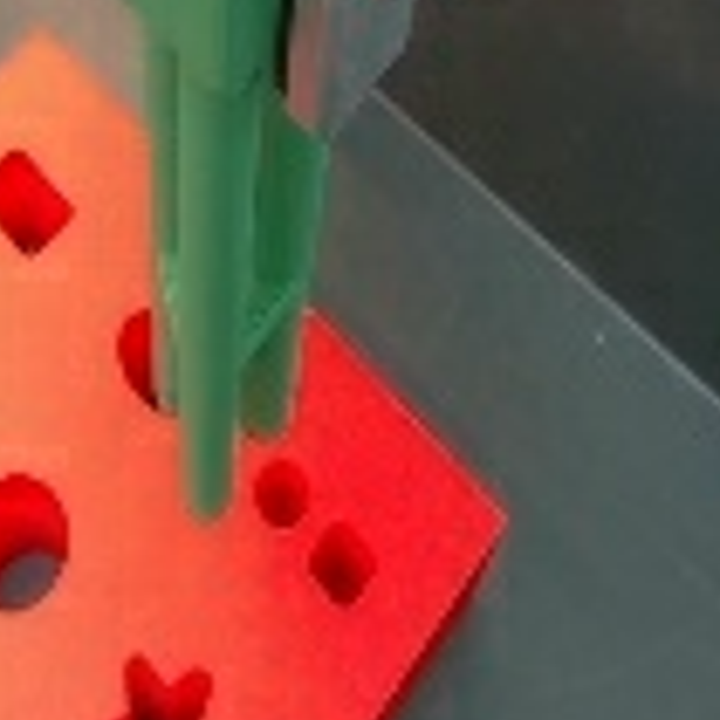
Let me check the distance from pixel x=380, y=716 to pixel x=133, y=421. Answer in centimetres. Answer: 10.5 cm
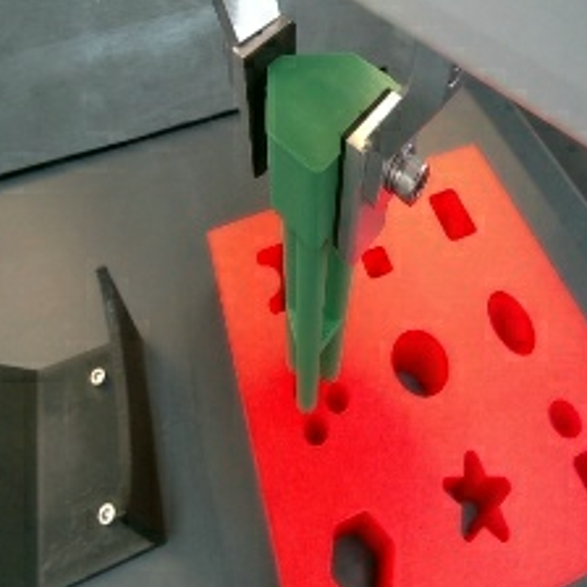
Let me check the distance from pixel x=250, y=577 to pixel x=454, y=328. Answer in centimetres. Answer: 17.8 cm
